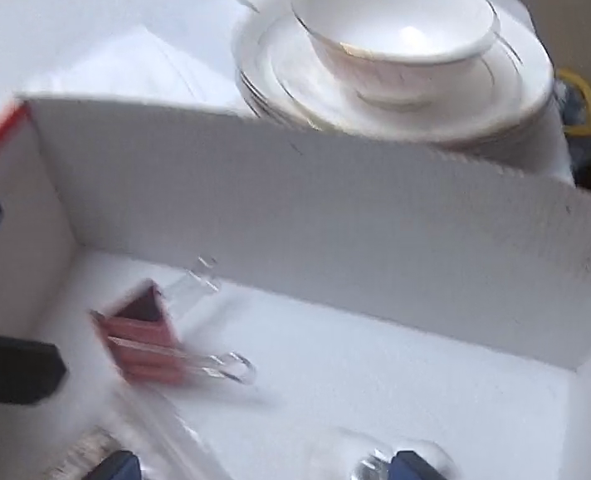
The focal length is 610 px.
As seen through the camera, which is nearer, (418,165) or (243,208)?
(418,165)

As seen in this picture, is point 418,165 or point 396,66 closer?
point 418,165

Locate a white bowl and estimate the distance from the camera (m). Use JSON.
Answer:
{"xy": [397, 34], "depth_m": 0.367}

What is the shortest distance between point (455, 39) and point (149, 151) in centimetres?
19.1

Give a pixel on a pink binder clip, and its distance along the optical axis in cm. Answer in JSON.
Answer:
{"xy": [148, 338], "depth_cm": 25.1}

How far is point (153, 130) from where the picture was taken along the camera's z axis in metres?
0.256

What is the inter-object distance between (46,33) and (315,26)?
12.02 inches

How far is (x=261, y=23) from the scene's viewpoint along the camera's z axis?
1.332 ft

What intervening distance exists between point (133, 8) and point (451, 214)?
0.418 m

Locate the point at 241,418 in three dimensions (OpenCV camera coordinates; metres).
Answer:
(-0.024, 0.079, 0.268)

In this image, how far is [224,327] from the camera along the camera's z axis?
30.0 cm

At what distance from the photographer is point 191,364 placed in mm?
269

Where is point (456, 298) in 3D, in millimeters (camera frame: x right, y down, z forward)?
(72, 25, 269)

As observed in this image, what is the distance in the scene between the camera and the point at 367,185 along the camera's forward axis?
241mm

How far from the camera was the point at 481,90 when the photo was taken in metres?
0.358

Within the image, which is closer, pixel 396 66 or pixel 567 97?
pixel 396 66

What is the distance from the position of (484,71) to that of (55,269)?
0.927 feet

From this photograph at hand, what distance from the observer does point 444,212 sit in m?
0.237

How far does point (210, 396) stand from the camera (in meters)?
0.275
